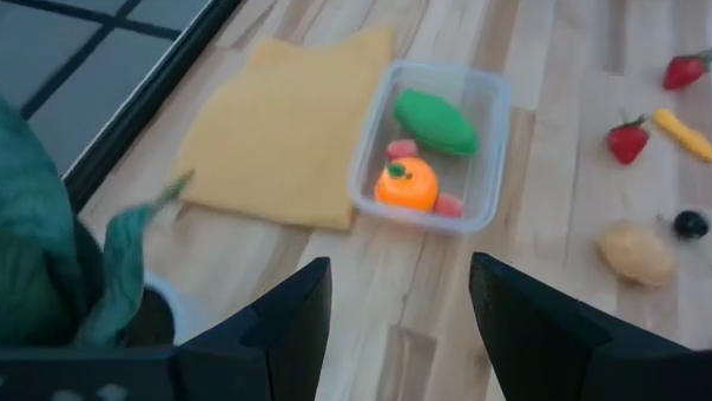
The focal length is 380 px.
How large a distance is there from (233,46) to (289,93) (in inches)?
5.94

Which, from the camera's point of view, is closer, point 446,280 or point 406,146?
point 446,280

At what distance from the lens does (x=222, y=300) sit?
0.325m

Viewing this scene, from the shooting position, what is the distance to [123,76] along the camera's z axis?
1720mm

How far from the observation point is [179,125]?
42.3 cm

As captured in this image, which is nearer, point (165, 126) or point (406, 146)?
point (406, 146)

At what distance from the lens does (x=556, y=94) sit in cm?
41.7

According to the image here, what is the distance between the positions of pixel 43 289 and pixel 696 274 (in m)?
0.452

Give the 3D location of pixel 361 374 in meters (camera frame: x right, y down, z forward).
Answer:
(0.004, 0.134, 0.291)

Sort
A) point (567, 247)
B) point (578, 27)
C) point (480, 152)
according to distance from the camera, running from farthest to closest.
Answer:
point (578, 27) > point (480, 152) > point (567, 247)

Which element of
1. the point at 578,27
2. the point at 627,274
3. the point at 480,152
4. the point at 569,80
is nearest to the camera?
the point at 627,274

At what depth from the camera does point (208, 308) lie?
0.323 metres

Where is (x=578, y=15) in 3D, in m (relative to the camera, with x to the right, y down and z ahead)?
(0.282, -0.234, 0.479)

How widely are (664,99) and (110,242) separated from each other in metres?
0.518

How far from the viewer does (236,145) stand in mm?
373

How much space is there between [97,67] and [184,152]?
5.945ft

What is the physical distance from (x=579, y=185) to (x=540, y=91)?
0.124 meters

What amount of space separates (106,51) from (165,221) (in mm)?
1902

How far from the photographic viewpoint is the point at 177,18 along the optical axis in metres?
1.914

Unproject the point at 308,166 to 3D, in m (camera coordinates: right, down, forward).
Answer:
(-0.045, -0.031, 0.361)

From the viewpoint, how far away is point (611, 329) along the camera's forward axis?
0.201ft

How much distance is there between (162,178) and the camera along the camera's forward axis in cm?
39.0

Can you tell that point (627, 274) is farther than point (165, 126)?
No
